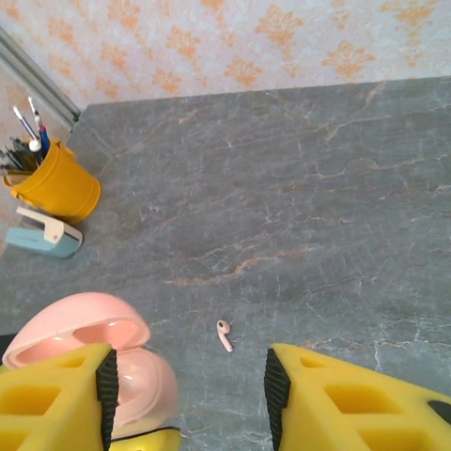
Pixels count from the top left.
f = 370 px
Fingertips to the loose earbud at <223, 335>: how far? [meters] Answer in a sentence.
Right now, the loose earbud at <223, 335> is 0.307 metres from the gripper tips.
